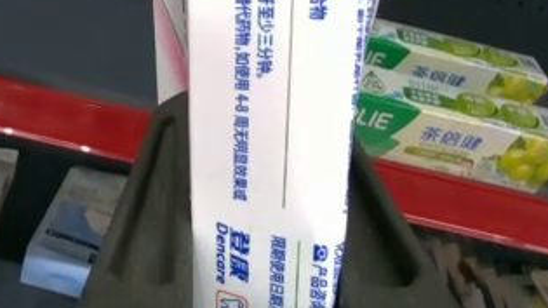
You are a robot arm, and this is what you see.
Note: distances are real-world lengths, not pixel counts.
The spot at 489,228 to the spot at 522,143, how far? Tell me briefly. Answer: roughly 71 mm
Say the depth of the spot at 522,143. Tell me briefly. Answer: Roughly 413 mm from the viewpoint.
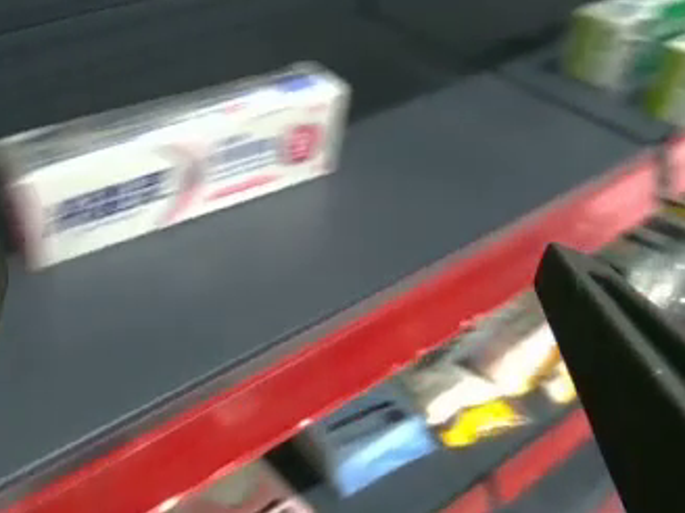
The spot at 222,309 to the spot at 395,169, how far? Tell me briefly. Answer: roughly 167 mm
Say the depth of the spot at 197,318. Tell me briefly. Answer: Roughly 339 mm from the viewpoint.
